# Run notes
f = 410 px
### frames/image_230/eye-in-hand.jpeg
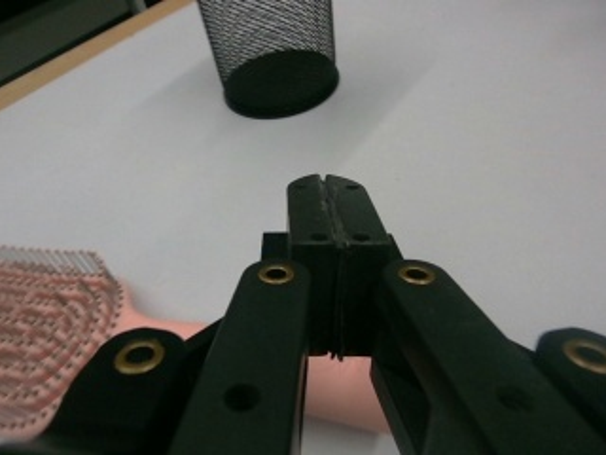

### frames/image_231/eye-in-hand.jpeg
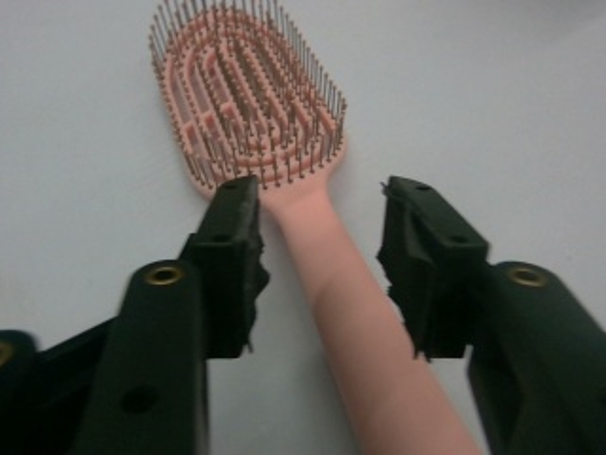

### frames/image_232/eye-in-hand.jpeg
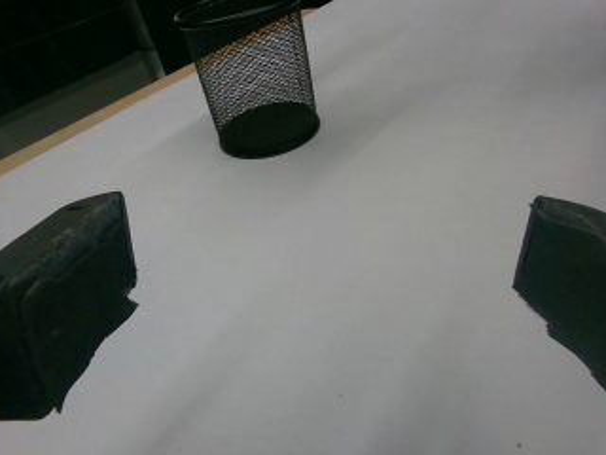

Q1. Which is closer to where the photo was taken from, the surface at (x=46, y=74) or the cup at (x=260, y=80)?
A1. It looks like the cup at (x=260, y=80) is nearer.

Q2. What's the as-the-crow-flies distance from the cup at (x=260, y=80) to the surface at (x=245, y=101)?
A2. Roughly 19 millimeters in a straight line.

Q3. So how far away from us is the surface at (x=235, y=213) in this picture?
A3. 261 millimeters from the camera.

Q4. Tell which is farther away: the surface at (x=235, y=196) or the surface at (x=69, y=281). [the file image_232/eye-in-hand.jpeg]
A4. It's the surface at (x=235, y=196).

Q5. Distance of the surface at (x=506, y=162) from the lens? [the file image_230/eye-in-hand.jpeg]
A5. Close to 216 millimeters.

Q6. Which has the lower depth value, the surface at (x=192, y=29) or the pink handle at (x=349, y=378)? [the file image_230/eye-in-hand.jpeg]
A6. The pink handle at (x=349, y=378) is closest.

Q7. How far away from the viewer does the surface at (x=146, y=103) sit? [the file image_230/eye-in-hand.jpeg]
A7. Approximately 311 millimeters.

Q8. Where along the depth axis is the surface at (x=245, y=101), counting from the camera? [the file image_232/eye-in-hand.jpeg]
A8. The depth is 291 millimeters.

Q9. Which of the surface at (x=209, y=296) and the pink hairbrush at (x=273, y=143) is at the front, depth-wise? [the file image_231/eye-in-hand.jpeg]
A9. It's the surface at (x=209, y=296).

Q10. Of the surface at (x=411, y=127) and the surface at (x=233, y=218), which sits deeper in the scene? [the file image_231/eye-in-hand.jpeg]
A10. Farther: the surface at (x=411, y=127)

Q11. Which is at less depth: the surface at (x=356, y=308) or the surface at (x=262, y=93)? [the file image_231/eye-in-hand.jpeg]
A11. The surface at (x=356, y=308), by the look of it.

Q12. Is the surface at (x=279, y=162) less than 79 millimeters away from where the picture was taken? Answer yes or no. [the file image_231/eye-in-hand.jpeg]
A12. no

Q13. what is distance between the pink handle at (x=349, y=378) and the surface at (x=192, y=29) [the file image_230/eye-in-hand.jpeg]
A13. 371 millimeters

